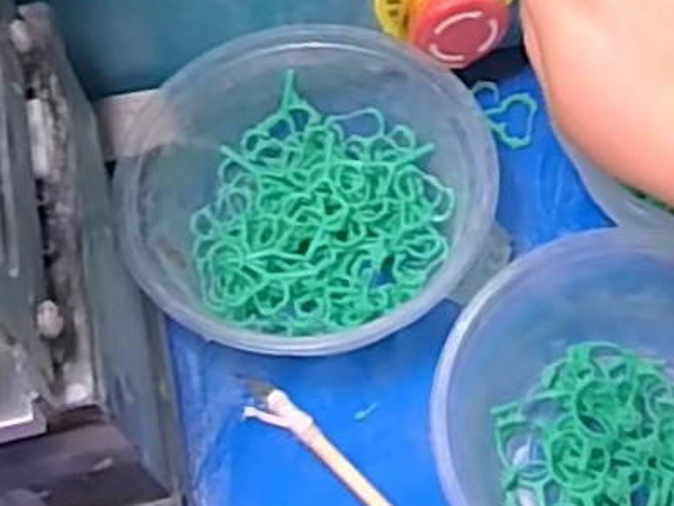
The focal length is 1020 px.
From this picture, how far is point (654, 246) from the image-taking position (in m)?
0.351

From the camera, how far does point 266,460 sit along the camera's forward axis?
0.380 meters

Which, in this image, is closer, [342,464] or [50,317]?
[50,317]

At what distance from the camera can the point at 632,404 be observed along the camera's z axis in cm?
35.9

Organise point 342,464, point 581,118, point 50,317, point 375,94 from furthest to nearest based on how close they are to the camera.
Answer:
point 375,94 > point 342,464 > point 581,118 > point 50,317

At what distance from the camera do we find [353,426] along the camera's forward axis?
38.4cm

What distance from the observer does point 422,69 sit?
393mm

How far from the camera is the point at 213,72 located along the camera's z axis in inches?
15.83

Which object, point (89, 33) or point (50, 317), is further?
point (89, 33)

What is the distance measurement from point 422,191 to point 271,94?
7.5cm

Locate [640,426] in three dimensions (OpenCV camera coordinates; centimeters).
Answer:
(10.8, 6.2, 35.6)

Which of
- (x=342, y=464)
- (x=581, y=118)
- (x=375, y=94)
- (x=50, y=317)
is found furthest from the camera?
(x=375, y=94)

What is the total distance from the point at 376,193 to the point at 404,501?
119mm

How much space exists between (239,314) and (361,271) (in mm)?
51

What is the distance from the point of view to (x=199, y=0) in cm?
38.6

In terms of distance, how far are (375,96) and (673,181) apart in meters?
0.159

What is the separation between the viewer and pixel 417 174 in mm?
405

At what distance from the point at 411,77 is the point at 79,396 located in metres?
0.193

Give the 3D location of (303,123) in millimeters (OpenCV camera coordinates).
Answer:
(-13, -53, 419)

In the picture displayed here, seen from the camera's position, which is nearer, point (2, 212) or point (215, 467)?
point (2, 212)

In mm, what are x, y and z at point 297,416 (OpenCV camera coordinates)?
(-15, 61, 382)

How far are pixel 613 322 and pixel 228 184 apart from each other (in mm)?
164

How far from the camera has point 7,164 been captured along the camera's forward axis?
26.6 cm
